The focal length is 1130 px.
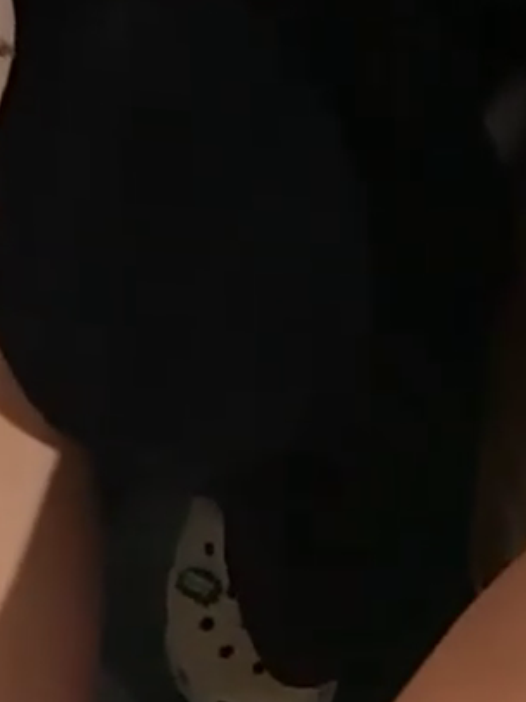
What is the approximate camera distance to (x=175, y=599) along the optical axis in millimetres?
646

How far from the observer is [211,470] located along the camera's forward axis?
22.72 inches

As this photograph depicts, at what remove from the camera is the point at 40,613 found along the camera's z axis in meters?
0.43

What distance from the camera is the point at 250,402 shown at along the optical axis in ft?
1.91

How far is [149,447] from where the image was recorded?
22.58 inches

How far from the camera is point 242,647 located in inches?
24.49

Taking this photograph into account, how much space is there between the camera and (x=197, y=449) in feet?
1.89

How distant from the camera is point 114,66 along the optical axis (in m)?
0.57
